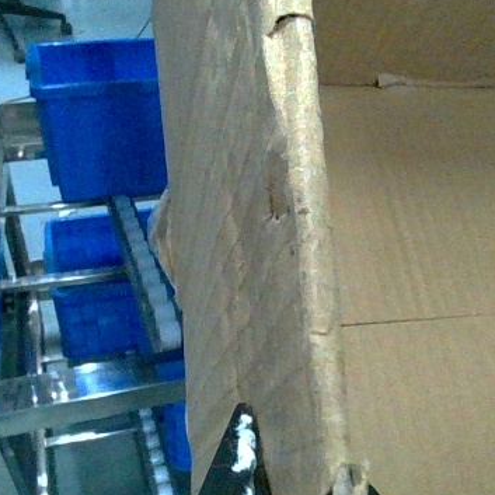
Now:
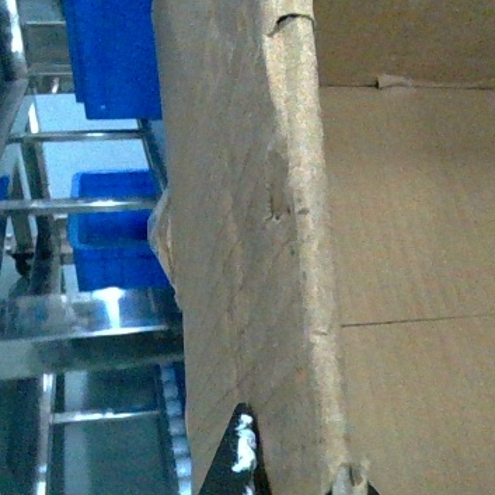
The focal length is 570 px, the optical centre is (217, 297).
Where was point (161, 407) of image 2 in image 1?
[138, 425]
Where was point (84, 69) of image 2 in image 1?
[58, 160]
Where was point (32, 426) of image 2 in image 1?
[31, 449]
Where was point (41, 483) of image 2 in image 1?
out of view
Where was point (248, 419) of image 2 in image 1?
on the gripper
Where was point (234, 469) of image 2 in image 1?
on the gripper
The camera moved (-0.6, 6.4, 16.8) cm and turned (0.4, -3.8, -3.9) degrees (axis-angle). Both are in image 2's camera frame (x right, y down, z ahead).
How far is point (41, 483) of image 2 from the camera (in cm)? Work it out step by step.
In image 1: out of view, so can't triangulate
Depth ≈ 77.7 cm
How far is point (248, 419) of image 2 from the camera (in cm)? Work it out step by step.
In image 1: it moves with the camera, so can't triangulate
Depth ≈ 8.5 cm
